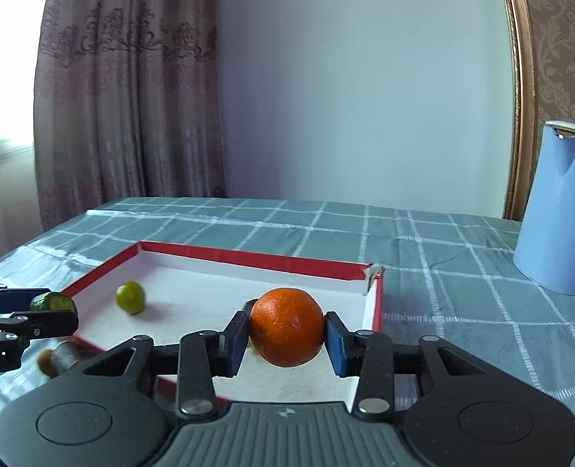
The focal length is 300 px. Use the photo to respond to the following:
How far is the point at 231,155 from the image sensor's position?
1.40 meters

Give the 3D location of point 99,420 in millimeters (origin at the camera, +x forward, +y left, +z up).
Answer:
(43, 38, -37)

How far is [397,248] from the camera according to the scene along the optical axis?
433mm

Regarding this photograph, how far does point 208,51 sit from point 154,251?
123.4 cm

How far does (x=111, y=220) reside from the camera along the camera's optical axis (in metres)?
0.59

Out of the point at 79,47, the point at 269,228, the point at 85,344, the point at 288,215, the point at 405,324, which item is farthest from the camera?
the point at 79,47

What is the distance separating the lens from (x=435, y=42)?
80.3 centimetres

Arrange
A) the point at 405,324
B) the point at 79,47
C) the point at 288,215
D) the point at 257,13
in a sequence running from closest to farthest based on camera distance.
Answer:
the point at 405,324 → the point at 288,215 → the point at 79,47 → the point at 257,13

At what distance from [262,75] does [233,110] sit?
8.85 inches

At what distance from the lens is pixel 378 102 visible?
99.5 cm

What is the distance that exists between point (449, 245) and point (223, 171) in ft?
3.96

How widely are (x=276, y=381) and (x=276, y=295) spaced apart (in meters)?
0.12

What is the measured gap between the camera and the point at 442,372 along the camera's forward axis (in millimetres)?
64

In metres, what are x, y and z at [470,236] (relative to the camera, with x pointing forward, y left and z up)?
(0.469, -0.328, -0.003)

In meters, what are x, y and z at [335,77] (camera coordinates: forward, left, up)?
(1.039, -0.183, 0.602)

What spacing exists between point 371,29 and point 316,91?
0.34 metres

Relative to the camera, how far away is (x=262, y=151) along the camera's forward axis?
51.59 inches

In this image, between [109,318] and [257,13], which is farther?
[257,13]

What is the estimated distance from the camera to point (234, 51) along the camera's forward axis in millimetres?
1191

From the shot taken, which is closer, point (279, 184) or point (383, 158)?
point (383, 158)

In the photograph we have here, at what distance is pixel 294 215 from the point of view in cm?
58.1

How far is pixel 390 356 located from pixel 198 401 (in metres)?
0.05

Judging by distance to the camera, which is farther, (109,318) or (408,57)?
(408,57)
